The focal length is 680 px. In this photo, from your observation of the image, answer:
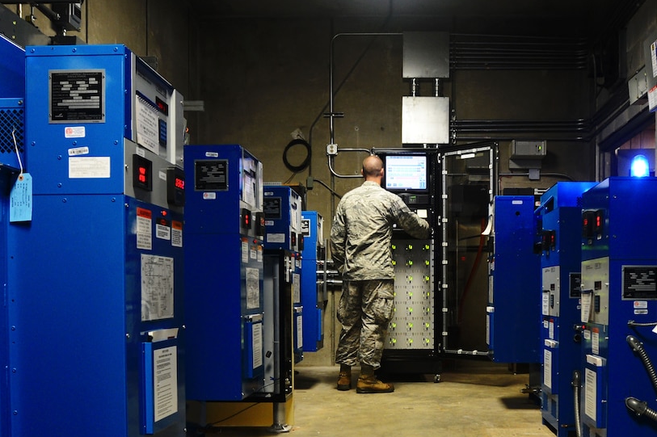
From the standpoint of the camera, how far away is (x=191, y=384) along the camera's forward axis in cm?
400

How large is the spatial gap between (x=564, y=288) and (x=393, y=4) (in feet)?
16.2

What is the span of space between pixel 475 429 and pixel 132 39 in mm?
4690

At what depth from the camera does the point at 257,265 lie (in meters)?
4.34

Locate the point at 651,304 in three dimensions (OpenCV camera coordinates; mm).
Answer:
(1635, 440, 3263)

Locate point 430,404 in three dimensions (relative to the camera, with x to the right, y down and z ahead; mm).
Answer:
(919, 1672, 5831)

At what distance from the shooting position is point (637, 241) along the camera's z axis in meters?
3.39

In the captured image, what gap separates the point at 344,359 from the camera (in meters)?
6.93

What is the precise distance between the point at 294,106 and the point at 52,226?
251 inches

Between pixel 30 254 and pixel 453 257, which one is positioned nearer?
pixel 30 254

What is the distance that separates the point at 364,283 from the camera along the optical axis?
633cm

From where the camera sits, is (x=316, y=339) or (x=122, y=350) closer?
(x=122, y=350)

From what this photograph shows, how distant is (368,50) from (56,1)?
5575 millimetres

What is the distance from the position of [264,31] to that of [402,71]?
1.75m

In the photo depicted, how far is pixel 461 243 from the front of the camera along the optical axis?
26.3 ft

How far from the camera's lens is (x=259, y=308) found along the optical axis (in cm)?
434

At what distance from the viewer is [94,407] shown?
244 centimetres

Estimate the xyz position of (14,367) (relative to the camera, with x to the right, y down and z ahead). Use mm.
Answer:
(-1099, 544, 2477)

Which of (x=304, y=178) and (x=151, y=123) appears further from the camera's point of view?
(x=304, y=178)

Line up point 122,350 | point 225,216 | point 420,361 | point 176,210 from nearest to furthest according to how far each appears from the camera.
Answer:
point 122,350 → point 176,210 → point 225,216 → point 420,361

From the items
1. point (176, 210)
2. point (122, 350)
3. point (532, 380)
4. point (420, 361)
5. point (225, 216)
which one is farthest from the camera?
point (420, 361)

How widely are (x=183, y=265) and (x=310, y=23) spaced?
621 cm

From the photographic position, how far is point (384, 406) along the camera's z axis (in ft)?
18.9
